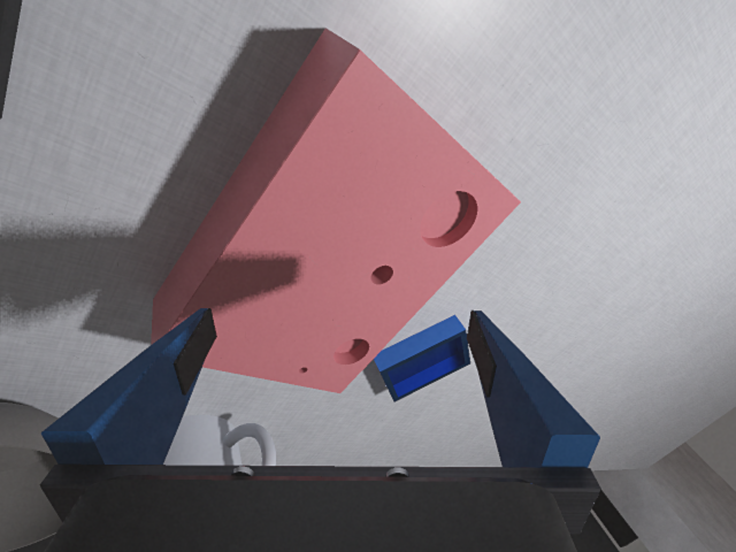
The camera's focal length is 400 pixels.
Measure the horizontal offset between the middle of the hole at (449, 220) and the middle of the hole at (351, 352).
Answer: 104 millimetres
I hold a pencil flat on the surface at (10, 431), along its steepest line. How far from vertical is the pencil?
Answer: 10 deg
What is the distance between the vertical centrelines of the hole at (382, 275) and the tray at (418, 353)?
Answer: 157 millimetres
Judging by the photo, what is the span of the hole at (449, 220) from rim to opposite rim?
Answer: 35 millimetres
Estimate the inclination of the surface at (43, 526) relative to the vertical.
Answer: 9 deg
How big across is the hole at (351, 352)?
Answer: 24 millimetres
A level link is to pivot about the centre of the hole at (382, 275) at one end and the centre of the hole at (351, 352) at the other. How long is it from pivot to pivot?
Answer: 62 millimetres
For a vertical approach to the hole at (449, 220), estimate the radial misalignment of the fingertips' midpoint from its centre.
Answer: 77 millimetres
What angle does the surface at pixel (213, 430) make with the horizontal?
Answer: 89 deg
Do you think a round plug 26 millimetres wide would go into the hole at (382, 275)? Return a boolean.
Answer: False
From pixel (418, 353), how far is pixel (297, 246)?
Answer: 179 millimetres
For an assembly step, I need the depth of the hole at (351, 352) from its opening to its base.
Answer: 11 millimetres
